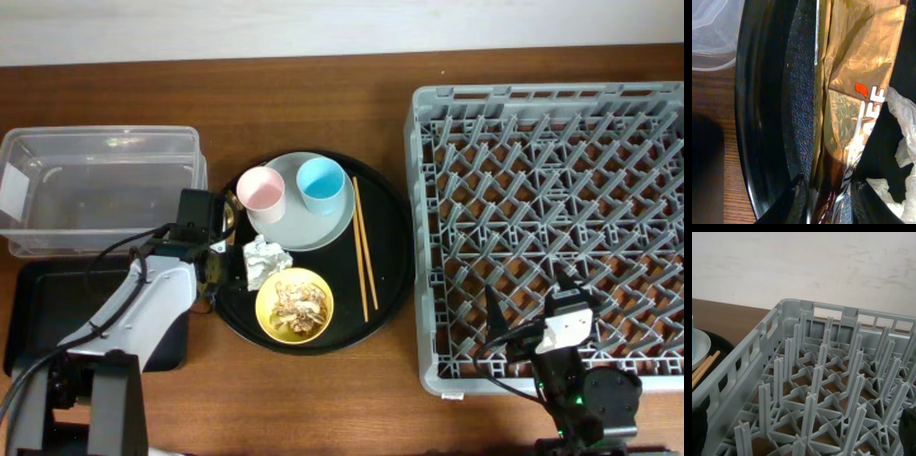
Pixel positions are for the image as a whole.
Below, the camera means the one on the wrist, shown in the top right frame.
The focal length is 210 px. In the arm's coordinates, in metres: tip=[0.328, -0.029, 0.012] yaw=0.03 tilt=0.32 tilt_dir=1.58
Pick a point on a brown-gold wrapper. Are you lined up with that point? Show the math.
Brown-gold wrapper: at (856, 65)
Where the gripper would land: (829, 183)
Error right in the picture ~ 0.009 m
Error up in the picture ~ 0.052 m
Picture right, in the arm's axes = (cos(yaw), sin(yaw)) = (cos(0.03), sin(0.03)) = (1.000, 0.030)
Picture up, in the arm's axes = (-sin(yaw), cos(yaw)) = (-0.030, 1.000)
Move = error right * picture right + error up * picture up = 0.009 * (1.000, 0.030) + 0.052 * (-0.030, 1.000) = (0.007, 0.052) m
New position = tip + move = (0.328, -0.029) + (0.007, 0.052) = (0.335, 0.023) m
Length of the move = sqrt(0.007**2 + 0.052**2) = 0.052 m
Lined up (within 0.02 m)? 0.052 >= 0.02, so no
